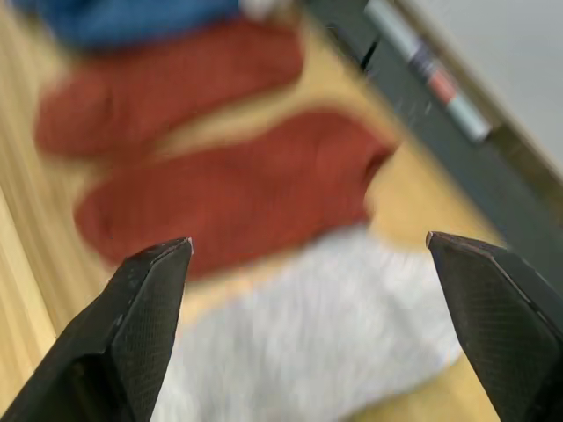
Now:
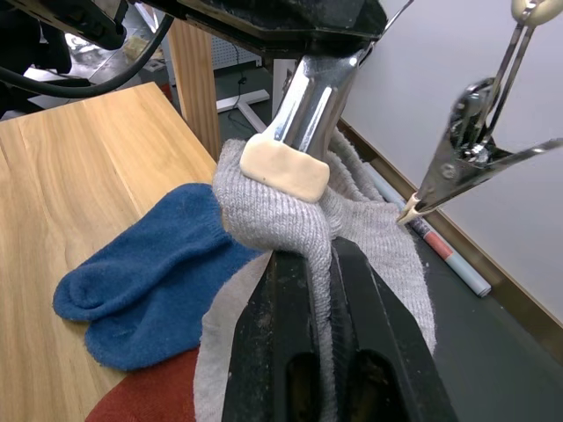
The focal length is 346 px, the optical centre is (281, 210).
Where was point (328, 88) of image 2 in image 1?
out of view
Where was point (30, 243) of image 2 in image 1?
out of view
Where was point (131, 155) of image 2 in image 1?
out of view
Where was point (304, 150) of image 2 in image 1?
out of view
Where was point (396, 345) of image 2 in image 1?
on the gripper
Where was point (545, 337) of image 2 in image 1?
[533, 180]
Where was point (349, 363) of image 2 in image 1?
on the gripper
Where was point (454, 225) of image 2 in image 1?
[463, 67]
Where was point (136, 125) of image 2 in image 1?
out of view
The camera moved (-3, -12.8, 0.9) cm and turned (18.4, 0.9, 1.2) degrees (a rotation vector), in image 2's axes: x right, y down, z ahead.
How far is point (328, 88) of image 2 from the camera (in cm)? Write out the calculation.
Match in image 1: out of view, so can't triangulate
Depth by eye ≈ 9.2 cm
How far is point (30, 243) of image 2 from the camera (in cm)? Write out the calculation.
Match in image 1: out of view, so can't triangulate
Depth by eye ≈ 30.3 cm
